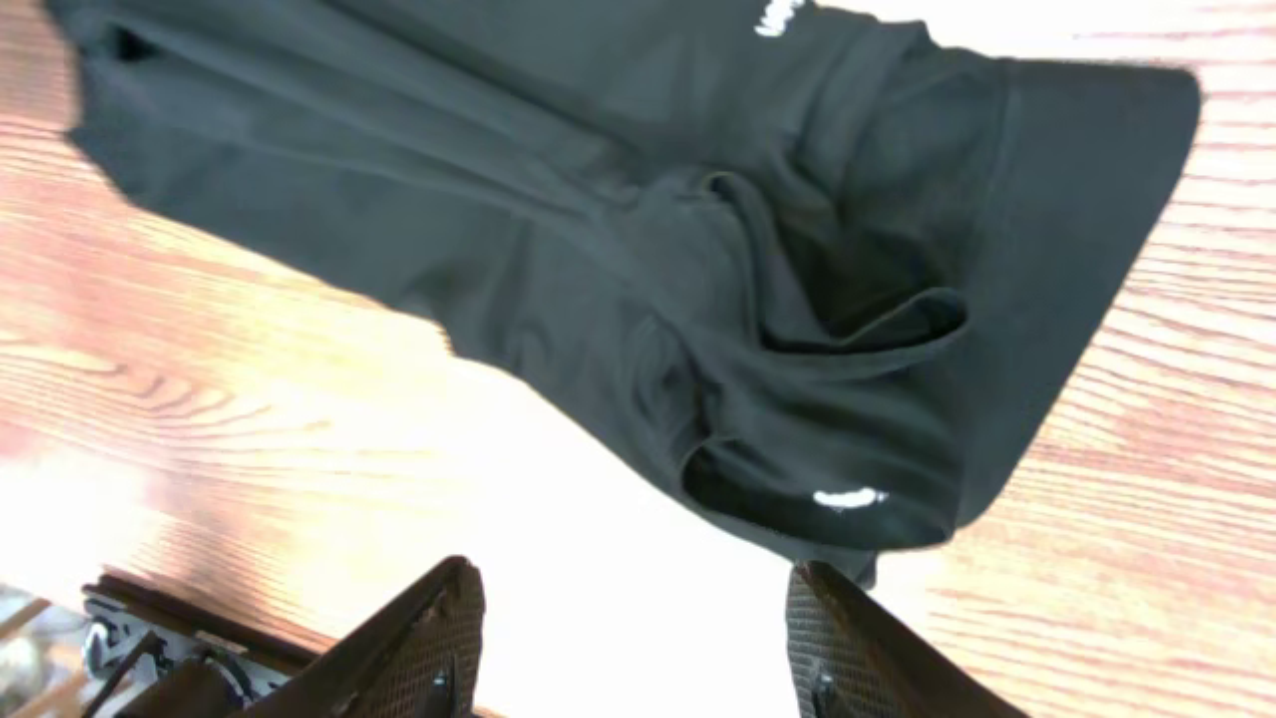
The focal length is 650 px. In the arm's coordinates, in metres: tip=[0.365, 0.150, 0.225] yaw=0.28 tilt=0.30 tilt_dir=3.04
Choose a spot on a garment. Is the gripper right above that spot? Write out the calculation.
Garment: at (778, 230)
Going straight down, the gripper lands at: (763, 295)
Offset right in the picture ≈ 0.004 m
Offset up in the picture ≈ 0.027 m
Picture right, in the arm's axes = (cos(yaw), sin(yaw)) = (cos(0.28), sin(0.28)) = (0.961, 0.276)
Picture up, in the arm's axes = (-sin(yaw), cos(yaw)) = (-0.276, 0.961)
Move = offset right × picture right + offset up × picture up = 0.004 × (0.961, 0.276) + 0.027 × (-0.276, 0.961) = (-0.004, 0.027) m
New position = tip + move = (0.365, 0.150) + (-0.004, 0.027) = (0.361, 0.177) m
Length of the move = √((-0.004)² + 0.027²) = 0.027 m
Lined up (within 0.02 m)? 0.027 ≥ 0.02, so no
